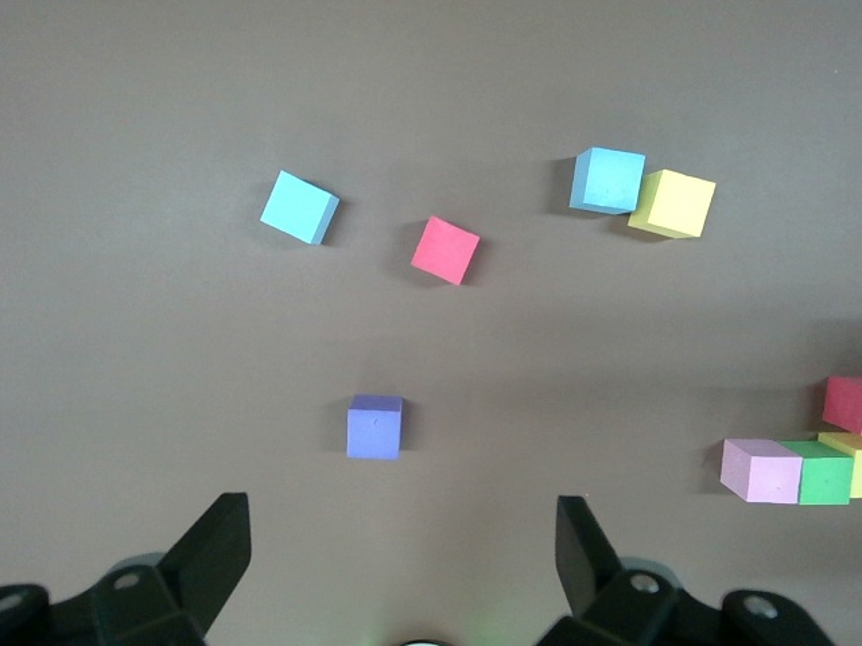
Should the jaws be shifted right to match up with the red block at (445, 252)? yes
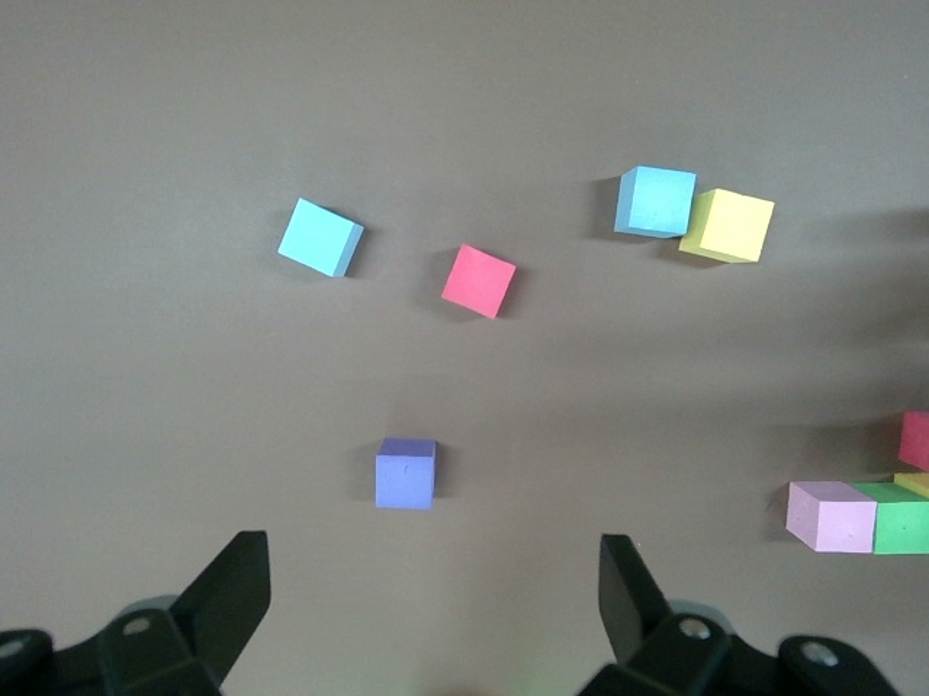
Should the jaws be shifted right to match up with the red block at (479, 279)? yes
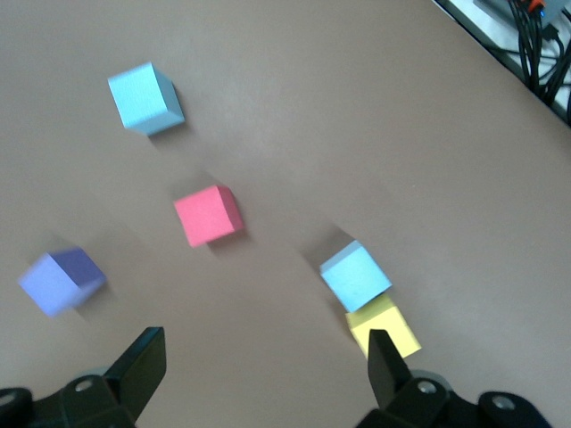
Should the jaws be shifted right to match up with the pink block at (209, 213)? no
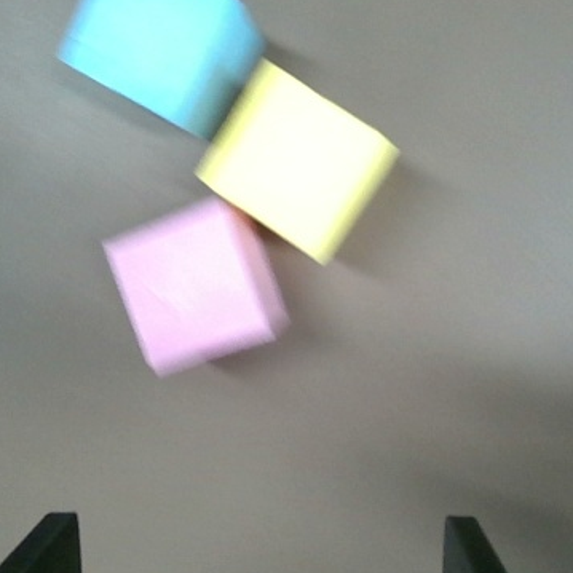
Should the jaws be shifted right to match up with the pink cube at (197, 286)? no
